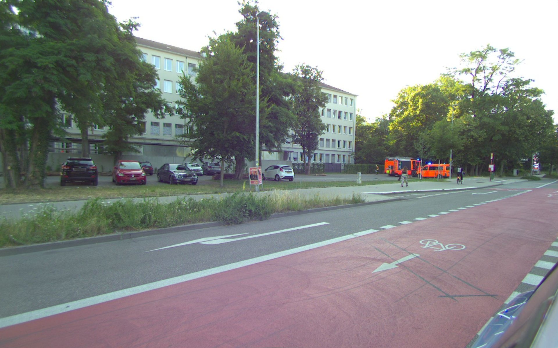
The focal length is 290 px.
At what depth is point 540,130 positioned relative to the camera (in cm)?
4450

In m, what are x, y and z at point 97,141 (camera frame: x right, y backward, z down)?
(-19.58, -31.83, -3.05)

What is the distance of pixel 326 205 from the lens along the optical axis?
10.9 metres

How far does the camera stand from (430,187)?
2089 centimetres

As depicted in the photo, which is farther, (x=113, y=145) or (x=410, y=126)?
(x=410, y=126)

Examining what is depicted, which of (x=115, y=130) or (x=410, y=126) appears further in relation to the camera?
(x=410, y=126)

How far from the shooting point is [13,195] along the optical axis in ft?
33.8

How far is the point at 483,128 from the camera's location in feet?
146

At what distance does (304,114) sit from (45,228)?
131 feet

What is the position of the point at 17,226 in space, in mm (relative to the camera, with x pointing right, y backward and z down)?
(-5261, -5881, 1096)

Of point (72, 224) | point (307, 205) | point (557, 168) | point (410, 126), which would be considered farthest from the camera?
point (557, 168)

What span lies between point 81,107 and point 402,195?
55.9 feet

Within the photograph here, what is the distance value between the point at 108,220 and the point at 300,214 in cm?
547

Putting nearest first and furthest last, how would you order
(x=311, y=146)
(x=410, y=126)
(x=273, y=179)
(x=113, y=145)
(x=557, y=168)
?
(x=273, y=179) → (x=113, y=145) → (x=311, y=146) → (x=410, y=126) → (x=557, y=168)

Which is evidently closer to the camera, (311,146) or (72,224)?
(72,224)

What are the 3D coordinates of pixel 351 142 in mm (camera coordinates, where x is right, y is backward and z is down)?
(17919, -68127, -6460)

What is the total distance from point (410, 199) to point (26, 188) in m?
18.1

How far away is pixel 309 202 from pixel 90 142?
1256 inches

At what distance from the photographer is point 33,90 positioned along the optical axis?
1057cm

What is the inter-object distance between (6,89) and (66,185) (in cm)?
739

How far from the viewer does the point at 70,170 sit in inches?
640

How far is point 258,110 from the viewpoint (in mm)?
16432

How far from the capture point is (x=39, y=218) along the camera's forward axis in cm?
613
